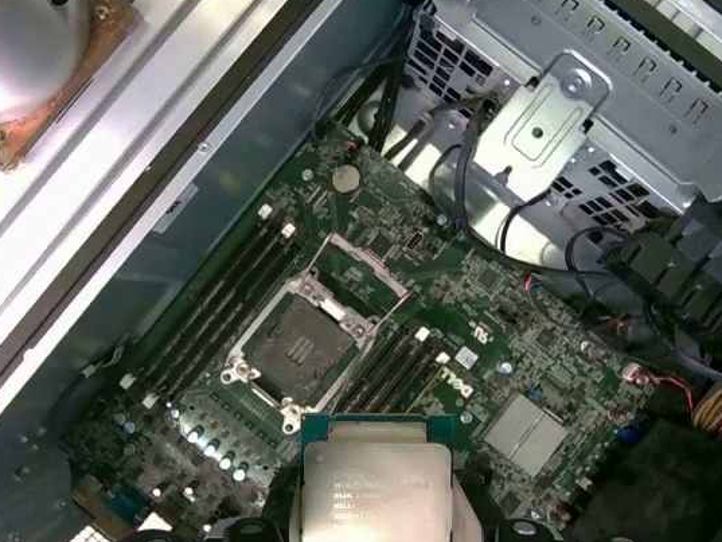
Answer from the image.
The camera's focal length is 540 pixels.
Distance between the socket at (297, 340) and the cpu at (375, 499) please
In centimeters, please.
approximately 22.7 cm
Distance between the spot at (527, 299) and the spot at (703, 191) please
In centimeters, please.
approximately 13.5 cm
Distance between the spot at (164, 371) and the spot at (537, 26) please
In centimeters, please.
approximately 32.4 cm
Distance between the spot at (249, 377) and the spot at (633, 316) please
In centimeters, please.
approximately 27.0 cm
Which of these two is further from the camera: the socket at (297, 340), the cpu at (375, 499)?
the socket
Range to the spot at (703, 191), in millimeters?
approximately 276 mm
